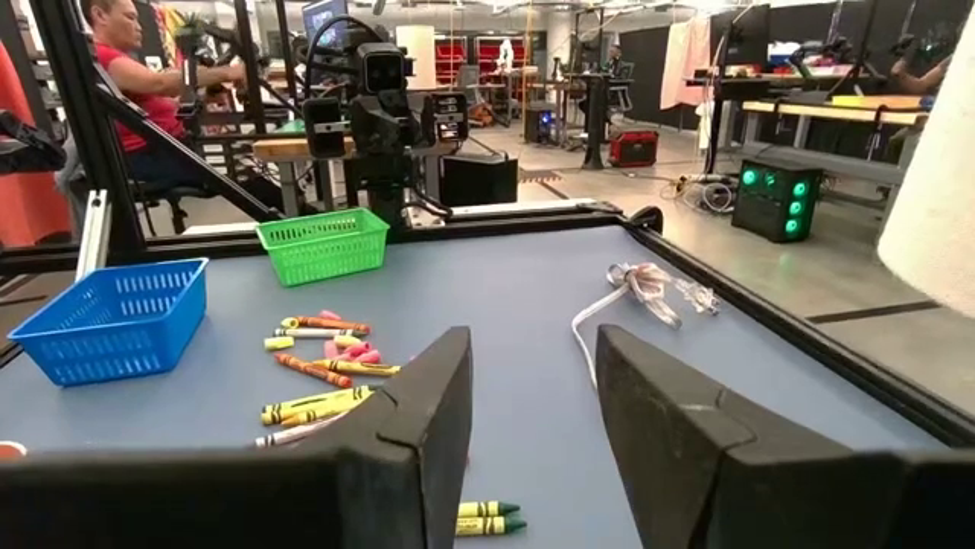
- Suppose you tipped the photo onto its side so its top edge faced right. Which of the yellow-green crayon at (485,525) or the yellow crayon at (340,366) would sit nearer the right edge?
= the yellow crayon
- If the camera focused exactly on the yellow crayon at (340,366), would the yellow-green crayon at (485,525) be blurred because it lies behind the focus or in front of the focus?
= in front of the focus
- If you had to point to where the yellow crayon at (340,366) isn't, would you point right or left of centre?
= right
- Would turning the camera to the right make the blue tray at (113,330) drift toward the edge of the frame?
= yes
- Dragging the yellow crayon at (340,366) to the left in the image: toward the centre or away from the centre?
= away from the centre
